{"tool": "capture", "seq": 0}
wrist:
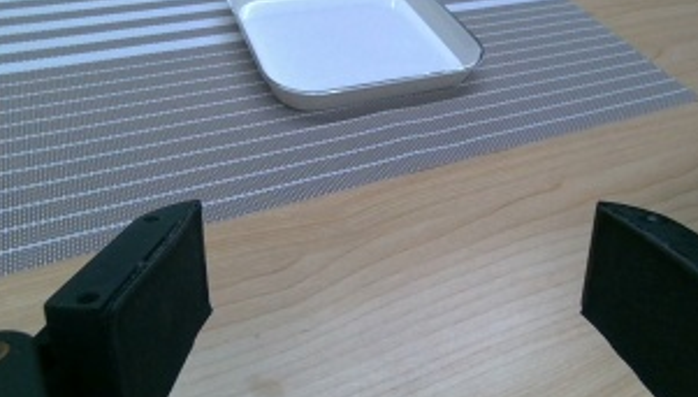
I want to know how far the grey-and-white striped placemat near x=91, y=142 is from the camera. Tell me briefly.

Roughly 27.3 cm from the viewpoint.

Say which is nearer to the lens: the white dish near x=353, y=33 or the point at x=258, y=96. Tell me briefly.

Closer: the point at x=258, y=96

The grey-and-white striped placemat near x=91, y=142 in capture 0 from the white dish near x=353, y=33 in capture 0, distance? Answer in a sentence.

They're about 19.1 cm apart.

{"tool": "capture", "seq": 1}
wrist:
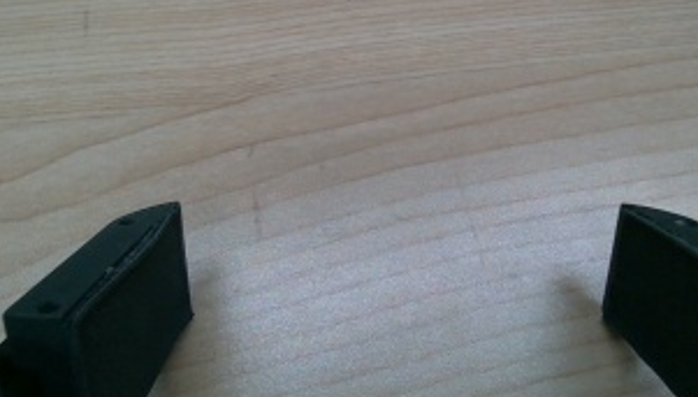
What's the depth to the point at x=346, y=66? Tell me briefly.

Around 13.2 cm.

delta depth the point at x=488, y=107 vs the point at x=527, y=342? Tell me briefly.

Something like 2.7 cm.

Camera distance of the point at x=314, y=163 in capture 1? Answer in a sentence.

The depth is 11.8 cm.

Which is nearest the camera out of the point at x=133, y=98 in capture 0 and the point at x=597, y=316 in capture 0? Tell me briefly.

Closer: the point at x=597, y=316 in capture 0

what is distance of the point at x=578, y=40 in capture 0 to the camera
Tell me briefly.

39.6 cm, roughly.

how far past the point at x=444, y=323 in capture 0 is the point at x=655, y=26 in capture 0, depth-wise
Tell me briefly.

By about 20.9 cm.

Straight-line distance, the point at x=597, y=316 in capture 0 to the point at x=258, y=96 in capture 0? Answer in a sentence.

That's roughly 25.8 cm.

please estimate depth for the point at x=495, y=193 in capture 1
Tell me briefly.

11.5 cm or so.

